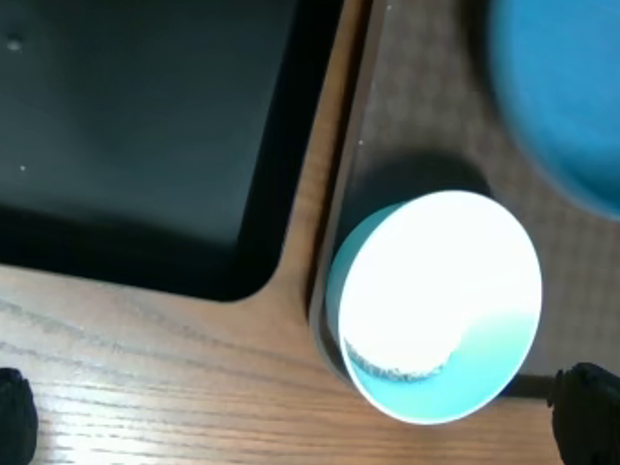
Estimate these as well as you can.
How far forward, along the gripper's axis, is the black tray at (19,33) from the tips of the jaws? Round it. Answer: About 20 cm
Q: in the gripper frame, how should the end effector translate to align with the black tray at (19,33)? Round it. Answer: 12 cm to the left / 2 cm up
